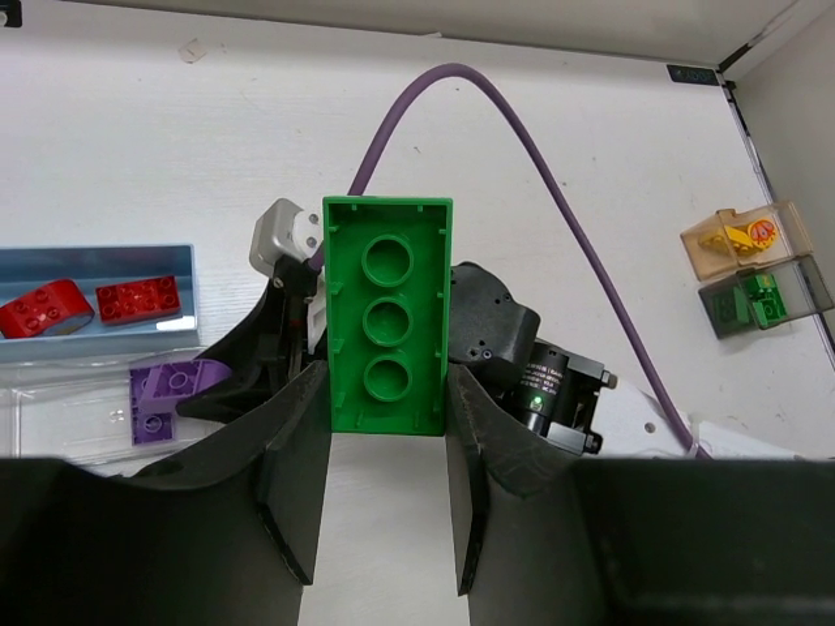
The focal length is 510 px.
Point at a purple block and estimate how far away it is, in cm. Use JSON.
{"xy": [172, 384], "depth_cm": 42.0}
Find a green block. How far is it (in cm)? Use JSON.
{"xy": [386, 244], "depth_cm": 13.3}
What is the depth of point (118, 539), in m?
0.05
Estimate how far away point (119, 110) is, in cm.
50.6
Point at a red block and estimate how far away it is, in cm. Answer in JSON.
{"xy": [125, 303], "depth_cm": 43.5}
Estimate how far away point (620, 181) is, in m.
0.71
